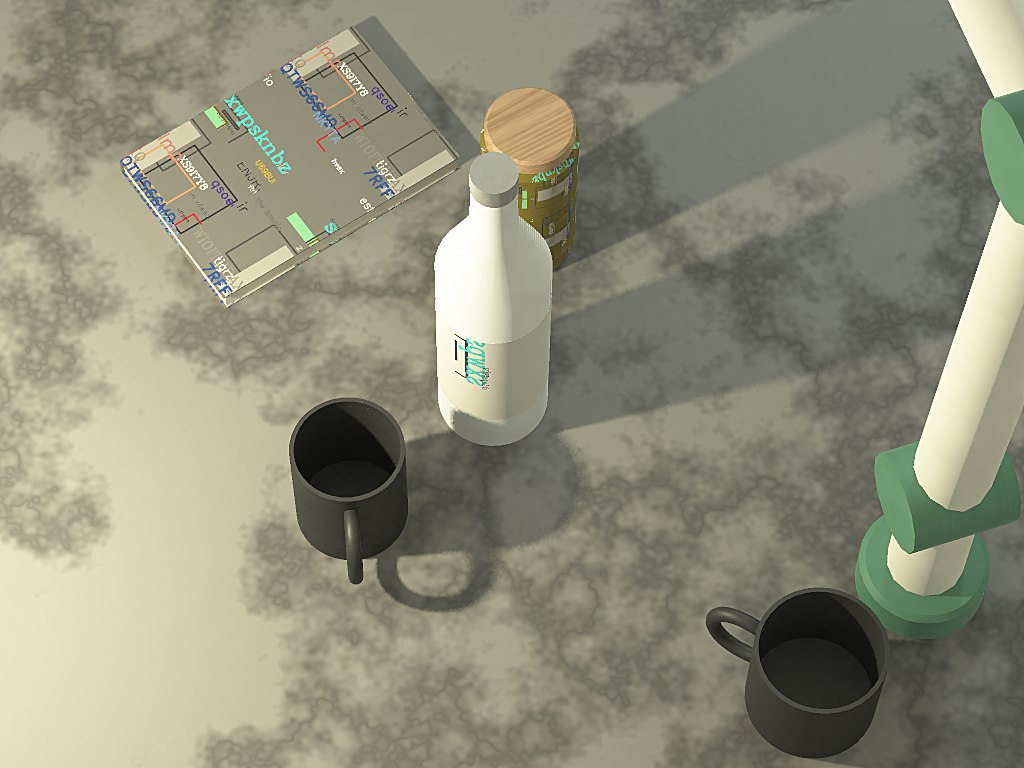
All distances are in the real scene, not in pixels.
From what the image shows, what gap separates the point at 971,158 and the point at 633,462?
0.349m

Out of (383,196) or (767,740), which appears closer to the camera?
(767,740)

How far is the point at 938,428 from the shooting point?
6.275 ft

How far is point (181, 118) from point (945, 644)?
0.671 meters

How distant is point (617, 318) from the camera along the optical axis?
7.369 ft

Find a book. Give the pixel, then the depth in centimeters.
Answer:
(289, 166), 228.2 centimeters

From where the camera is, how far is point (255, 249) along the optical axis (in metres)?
2.251

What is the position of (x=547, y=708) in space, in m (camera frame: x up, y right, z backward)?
(-0.215, 0.023, -2.111)

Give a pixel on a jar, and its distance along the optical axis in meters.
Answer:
[540,160], 2.127 meters

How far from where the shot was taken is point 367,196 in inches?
89.42

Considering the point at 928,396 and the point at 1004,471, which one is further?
the point at 928,396

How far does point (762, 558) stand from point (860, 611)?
115 millimetres

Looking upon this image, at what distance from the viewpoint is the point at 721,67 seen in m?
2.343

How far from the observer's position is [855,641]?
6.911ft

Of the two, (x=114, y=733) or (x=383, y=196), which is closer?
(x=114, y=733)

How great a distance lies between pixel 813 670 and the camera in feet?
6.958

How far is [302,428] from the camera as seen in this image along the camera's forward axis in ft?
6.914

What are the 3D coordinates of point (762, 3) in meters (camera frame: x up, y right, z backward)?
(0.282, 0.186, -2.369)

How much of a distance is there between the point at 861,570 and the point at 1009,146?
57.2 centimetres
